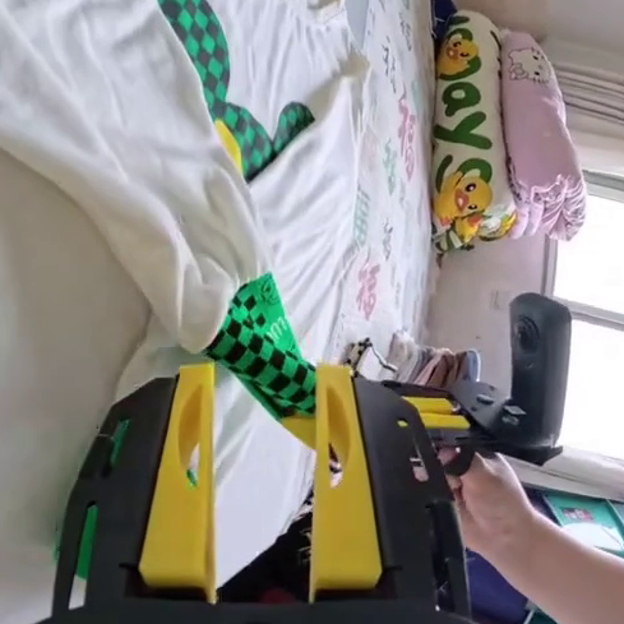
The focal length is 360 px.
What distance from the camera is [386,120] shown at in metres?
0.67

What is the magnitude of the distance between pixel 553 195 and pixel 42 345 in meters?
1.43

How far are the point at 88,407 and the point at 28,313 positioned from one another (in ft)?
0.21

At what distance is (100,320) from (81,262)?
34 mm

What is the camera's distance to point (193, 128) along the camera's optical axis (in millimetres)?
206

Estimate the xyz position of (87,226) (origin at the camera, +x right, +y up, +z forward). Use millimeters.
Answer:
(-112, 47, 157)

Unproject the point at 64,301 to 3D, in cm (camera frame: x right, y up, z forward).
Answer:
(-12.2, 0.8, 15.1)

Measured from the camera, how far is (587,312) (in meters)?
1.56

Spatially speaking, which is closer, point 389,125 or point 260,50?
point 260,50

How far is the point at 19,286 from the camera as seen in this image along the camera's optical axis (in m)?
0.13

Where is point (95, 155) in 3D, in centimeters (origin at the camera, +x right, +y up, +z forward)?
(-10.1, 7.9, 14.5)

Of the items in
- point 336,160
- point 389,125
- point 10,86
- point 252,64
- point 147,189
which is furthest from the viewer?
point 389,125

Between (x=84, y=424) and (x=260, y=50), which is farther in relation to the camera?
(x=260, y=50)

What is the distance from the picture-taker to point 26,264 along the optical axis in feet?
0.43

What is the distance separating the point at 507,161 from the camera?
1.14 metres

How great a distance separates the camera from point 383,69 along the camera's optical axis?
63.6 centimetres

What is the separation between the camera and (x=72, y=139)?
134 millimetres

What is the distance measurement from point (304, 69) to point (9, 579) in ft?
1.65

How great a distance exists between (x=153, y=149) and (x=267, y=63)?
0.18 metres

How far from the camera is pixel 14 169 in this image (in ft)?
0.39

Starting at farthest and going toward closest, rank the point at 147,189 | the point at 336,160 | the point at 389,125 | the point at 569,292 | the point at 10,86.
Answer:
the point at 569,292, the point at 389,125, the point at 336,160, the point at 147,189, the point at 10,86

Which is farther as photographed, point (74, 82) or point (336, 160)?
point (336, 160)

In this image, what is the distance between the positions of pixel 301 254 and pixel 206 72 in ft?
0.69
